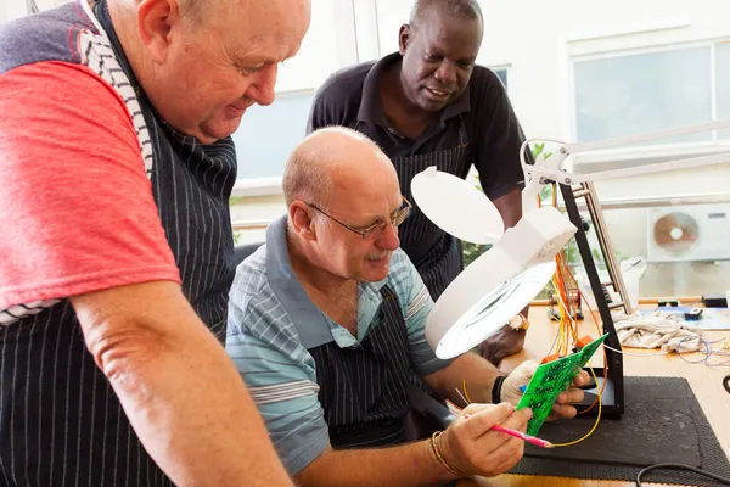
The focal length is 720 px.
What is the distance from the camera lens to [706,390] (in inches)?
60.8

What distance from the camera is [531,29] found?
350cm

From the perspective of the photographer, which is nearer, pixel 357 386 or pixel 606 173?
pixel 606 173

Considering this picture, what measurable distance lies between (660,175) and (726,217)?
39cm

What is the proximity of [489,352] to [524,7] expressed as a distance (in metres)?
2.17

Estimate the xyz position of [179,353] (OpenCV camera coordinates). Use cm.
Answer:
(-16, 10, 63)

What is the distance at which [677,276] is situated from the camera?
349cm

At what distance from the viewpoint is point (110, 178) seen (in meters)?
0.64

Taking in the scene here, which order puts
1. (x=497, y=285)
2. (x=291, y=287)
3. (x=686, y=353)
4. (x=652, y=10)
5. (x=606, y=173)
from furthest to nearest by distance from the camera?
(x=652, y=10) > (x=686, y=353) > (x=291, y=287) > (x=606, y=173) > (x=497, y=285)

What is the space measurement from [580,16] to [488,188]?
172 cm

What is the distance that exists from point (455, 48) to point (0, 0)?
163cm

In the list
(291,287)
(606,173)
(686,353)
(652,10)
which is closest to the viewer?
(606,173)

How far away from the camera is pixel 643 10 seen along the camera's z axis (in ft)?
11.1

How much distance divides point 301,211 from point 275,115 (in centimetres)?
260

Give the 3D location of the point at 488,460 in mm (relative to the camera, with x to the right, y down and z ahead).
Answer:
(204, 359, 1188)

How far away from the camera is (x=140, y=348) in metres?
0.61

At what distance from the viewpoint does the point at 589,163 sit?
349 centimetres

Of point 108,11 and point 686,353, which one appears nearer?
point 108,11

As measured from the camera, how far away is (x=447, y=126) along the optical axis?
2.05 m

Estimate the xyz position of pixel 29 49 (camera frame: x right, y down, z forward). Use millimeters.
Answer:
(-325, -188, 699)

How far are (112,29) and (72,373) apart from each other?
0.40 m

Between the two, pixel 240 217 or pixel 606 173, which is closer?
pixel 606 173

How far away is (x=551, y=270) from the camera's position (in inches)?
43.1
